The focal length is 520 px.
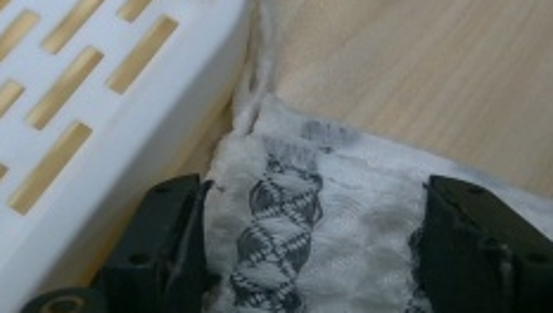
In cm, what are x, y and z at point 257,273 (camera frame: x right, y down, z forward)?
(-0.4, 2.3, 10.1)

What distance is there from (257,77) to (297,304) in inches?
2.18

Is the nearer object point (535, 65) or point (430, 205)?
point (430, 205)

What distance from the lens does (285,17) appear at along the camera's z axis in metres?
0.13

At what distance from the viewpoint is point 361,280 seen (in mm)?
103

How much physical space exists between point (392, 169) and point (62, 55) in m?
0.08

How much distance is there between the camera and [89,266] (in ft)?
0.31

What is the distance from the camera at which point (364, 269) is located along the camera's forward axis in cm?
10.4

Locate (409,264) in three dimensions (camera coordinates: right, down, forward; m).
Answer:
(0.027, 0.022, 0.105)

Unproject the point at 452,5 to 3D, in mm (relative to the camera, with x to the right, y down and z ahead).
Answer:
(46, -40, 138)

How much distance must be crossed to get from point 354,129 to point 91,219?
0.06 meters

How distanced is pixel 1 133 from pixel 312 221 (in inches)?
2.61

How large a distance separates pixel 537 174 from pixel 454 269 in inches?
2.20

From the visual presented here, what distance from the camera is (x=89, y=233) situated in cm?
9.1

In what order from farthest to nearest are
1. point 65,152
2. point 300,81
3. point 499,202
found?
1. point 300,81
2. point 65,152
3. point 499,202

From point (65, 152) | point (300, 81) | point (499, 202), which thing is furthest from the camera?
point (300, 81)

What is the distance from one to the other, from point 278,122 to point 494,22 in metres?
0.07

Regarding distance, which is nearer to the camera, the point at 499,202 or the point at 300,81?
the point at 499,202

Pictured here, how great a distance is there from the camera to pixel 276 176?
10.9cm

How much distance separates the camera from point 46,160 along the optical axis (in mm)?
103

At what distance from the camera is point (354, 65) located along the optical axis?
0.13 metres

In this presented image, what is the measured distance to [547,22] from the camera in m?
0.14
